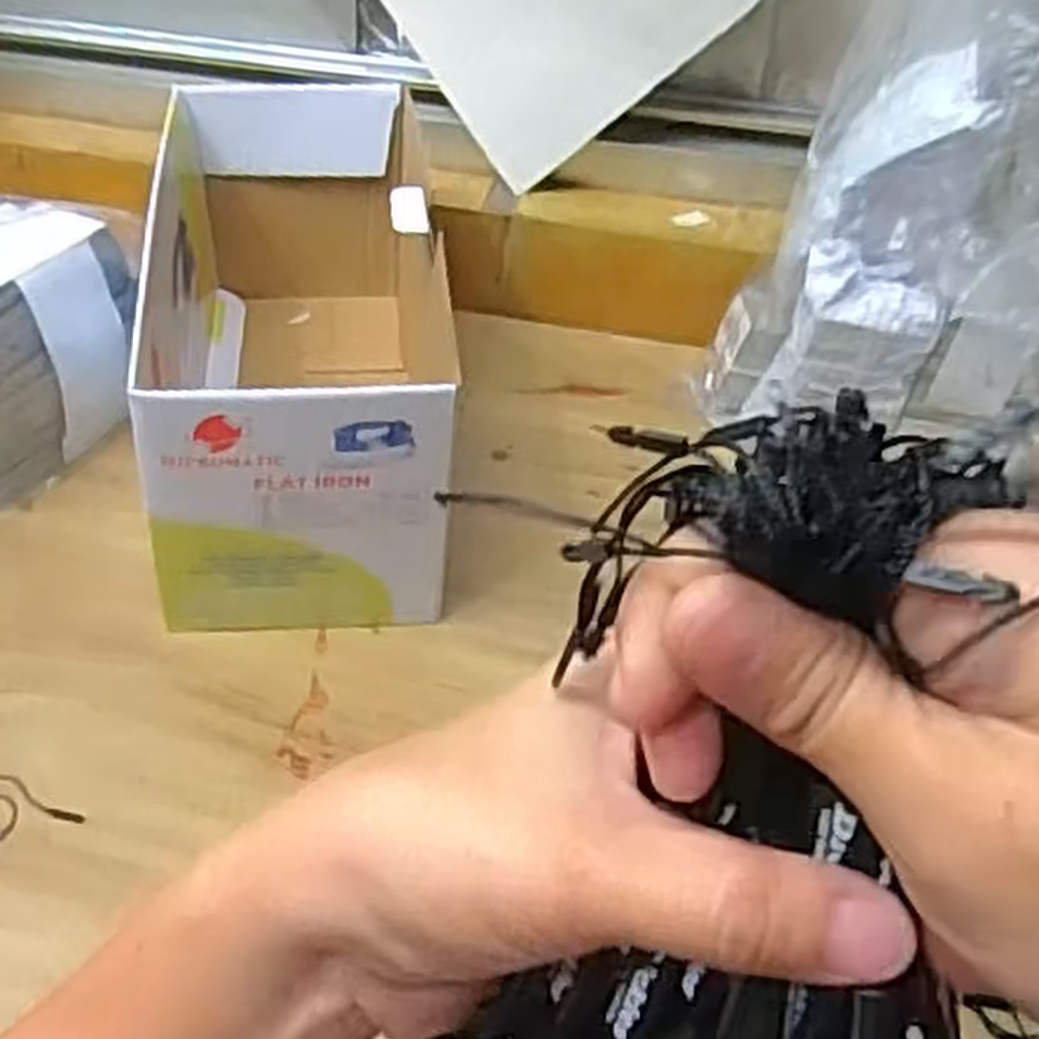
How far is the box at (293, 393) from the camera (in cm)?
57.9
